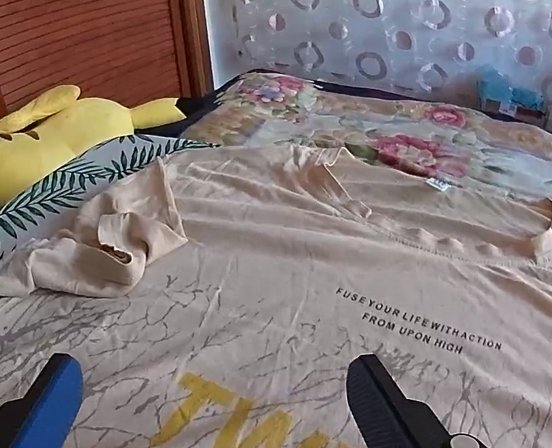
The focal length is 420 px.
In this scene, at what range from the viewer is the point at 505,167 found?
37.69 inches

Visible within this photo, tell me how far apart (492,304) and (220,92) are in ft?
4.082

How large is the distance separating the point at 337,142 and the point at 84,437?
97.9 centimetres

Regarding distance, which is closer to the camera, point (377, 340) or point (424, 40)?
point (377, 340)

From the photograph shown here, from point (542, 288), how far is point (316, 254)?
15.5 cm

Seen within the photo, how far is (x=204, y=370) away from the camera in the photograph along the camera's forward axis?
7.78 inches

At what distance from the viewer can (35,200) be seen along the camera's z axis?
13.86 inches

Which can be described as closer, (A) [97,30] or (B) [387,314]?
(B) [387,314]

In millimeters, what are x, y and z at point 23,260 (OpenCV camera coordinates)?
(-181, 25, 265)

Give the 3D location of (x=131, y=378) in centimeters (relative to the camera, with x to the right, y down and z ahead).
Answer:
(-7.1, 7.7, 19.2)

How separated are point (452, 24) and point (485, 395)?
1879 mm

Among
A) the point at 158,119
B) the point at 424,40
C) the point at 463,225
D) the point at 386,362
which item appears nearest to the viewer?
the point at 386,362

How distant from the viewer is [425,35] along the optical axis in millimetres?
1706

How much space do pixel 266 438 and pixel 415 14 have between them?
76.43 inches

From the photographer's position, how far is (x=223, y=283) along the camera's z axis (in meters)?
0.250

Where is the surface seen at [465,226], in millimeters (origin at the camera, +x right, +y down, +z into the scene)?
(138, 0, 285)

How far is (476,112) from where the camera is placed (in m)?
1.211

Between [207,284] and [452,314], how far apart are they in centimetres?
14.6

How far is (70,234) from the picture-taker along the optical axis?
0.295m

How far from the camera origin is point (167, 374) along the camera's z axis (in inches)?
7.66

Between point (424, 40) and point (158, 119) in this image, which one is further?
point (424, 40)

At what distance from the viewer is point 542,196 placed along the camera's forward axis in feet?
2.804

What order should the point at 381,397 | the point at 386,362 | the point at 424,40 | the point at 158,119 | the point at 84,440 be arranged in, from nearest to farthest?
the point at 381,397
the point at 84,440
the point at 386,362
the point at 158,119
the point at 424,40
